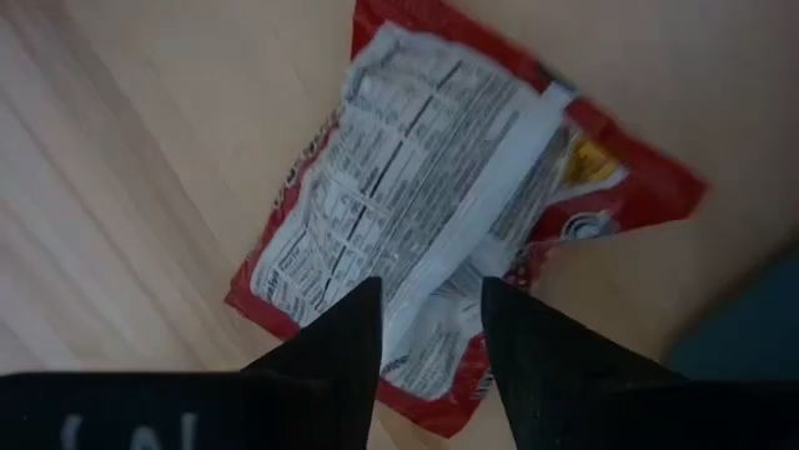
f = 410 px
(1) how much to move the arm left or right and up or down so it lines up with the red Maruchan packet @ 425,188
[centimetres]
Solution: left 0.3 cm / up 2.6 cm
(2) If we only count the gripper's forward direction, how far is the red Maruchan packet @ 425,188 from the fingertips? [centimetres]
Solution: 2.0 cm
